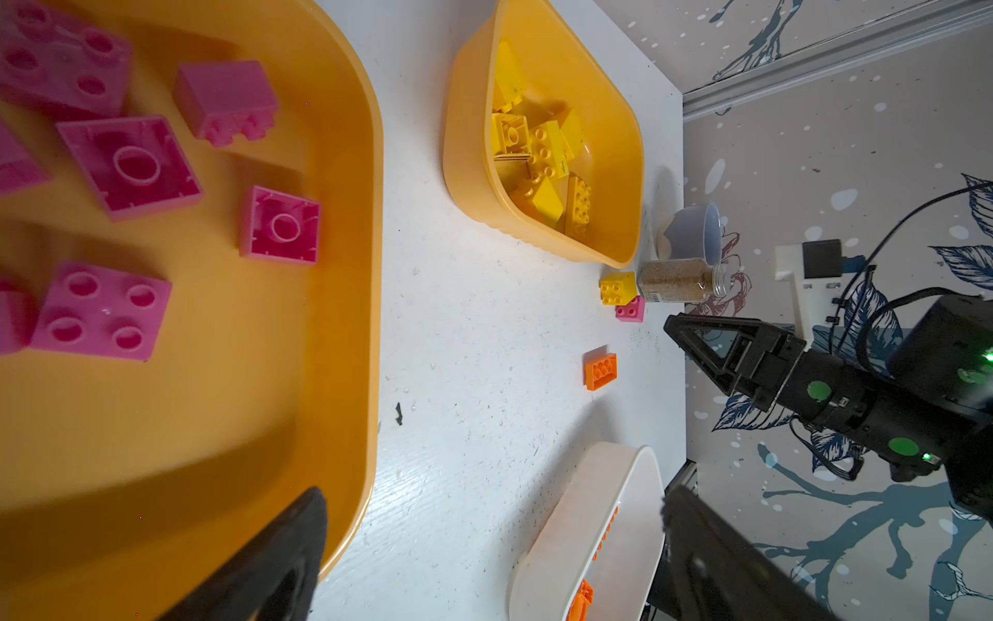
The small yellow plastic cube brick located at column 546, row 162 sits on which side of the fingers, left or right?
right
So how far away from us is the small yellow plastic cube brick located at column 546, row 162 in this picture?
roughly 0.332 m
Which direction, left or right, aligns the end effector with the orange plastic brick located at column 601, row 369?
right
How far away along the pointing direction is the orange plastic brick located at column 601, row 369 from the gripper fingertips?
roughly 0.296 m
In the picture from the camera on the wrist, what's the up/down difference between the small yellow plastic cube brick located at column 546, row 162 and the gripper's direction line?
0.050 m up
